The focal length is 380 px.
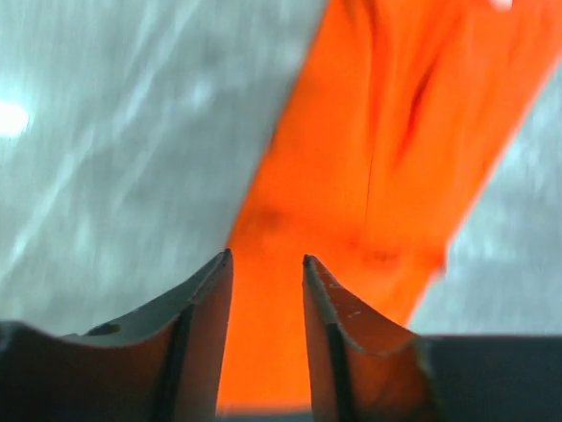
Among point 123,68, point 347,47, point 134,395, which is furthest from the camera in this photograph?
point 347,47

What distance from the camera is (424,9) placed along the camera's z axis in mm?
231

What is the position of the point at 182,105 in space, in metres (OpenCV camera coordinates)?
(-0.055, -0.059, 0.209)

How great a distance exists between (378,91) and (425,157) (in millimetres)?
75

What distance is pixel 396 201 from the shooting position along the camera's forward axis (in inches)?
11.88

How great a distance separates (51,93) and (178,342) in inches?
6.41

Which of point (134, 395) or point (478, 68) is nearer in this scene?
point (134, 395)

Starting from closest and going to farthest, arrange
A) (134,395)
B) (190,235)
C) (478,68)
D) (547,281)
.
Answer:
(134,395) < (190,235) < (478,68) < (547,281)

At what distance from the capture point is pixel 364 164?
0.882ft

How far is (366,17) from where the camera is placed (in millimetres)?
223

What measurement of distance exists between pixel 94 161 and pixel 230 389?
23.3cm

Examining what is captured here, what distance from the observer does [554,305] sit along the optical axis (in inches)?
22.48

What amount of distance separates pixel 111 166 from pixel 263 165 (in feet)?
0.298

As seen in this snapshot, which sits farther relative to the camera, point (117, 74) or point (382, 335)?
point (117, 74)

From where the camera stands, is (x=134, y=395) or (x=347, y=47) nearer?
(x=134, y=395)

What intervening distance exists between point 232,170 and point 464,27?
7.08 inches

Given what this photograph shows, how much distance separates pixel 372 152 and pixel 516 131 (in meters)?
0.170

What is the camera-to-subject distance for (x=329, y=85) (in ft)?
0.764

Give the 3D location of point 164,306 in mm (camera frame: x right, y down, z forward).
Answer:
(-28, 23, 91)

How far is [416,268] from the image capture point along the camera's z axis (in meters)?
0.357

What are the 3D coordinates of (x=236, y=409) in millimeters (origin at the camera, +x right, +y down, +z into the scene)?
(-42, 188, 353)

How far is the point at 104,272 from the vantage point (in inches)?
9.28

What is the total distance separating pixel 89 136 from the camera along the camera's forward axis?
19.7 cm
